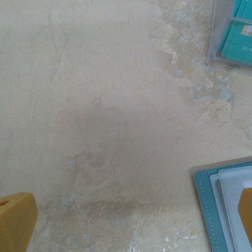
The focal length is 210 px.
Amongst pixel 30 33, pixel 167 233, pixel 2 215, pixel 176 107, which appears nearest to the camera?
pixel 2 215

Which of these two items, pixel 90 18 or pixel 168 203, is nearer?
pixel 168 203

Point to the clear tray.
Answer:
[220, 52]

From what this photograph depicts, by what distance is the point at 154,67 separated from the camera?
8.06 inches

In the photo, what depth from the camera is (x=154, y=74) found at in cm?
20.3

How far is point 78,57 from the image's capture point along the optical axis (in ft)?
0.686

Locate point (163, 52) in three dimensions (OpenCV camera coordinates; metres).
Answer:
(0.039, -0.076, 0.209)

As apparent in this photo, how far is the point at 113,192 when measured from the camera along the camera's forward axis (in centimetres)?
17.4

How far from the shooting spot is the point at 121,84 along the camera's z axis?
0.657 ft

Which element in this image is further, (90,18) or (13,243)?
(90,18)

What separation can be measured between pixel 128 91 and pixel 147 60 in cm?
4.0

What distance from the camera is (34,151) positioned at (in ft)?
0.605

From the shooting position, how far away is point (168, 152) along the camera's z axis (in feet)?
0.596

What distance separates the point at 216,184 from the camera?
0.545 ft

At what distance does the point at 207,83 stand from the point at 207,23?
7.4 cm

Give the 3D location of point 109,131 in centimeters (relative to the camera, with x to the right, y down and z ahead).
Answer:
(-1.5, 0.5, 18.8)

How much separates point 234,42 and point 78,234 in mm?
218
